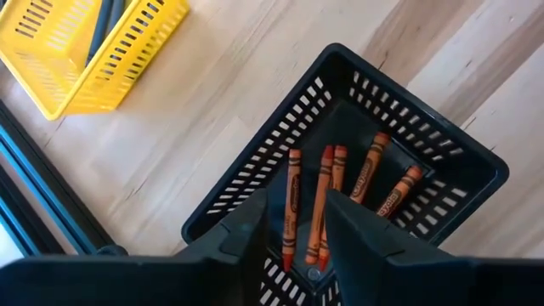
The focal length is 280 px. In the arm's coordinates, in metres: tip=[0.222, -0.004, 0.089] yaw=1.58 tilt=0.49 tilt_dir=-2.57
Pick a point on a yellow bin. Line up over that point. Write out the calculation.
Yellow bin: pixel (46, 25)
Where the gripper would land: (325, 188)
Offset right in the image ≈ -0.250 m
Offset up in the image ≈ 0.149 m
Image right, in the arm's axes = (cos(yaw), sin(yaw)) = (cos(1.58), sin(1.58)) = (-0.009, 1.000)
Image up, in the arm's axes = (-sin(yaw), cos(yaw)) = (-1.000, -0.009)
Move = offset right × image right + offset up × image up = -0.250 × (-0.009, 1.000) + 0.149 × (-1.000, -0.009) = (-0.147, -0.251) m
Goal = tip + move = (0.222, -0.004) + (-0.147, -0.251) = (0.075, -0.255) m
Distance to move = √((-0.147)² + (-0.251)²) = 0.291 m
Lined up before the move (within 0.02 m)? 0.291 ≥ 0.02, so no
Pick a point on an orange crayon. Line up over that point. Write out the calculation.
Orange crayon: pixel (312, 251)
Where the gripper would land: (325, 188)
Offset right in the image ≈ -0.008 m
Offset up in the image ≈ -0.045 m
Image right, in the arm's axes = (cos(yaw), sin(yaw)) = (cos(1.58), sin(1.58)) = (-0.009, 1.000)
Image up, in the arm's axes = (-sin(yaw), cos(yaw)) = (-1.000, -0.009)
Move = offset right × image right + offset up × image up = -0.008 × (-0.009, 1.000) + (-0.045) × (-1.000, -0.009) = (0.045, -0.008) m
Goal = tip + move = (0.222, -0.004) + (0.045, -0.008) = (0.267, -0.012) m
Distance to move = √(0.045² + (-0.008)²) = 0.046 m
Lined up before the move (within 0.02 m)? 0.046 ≥ 0.02, so no
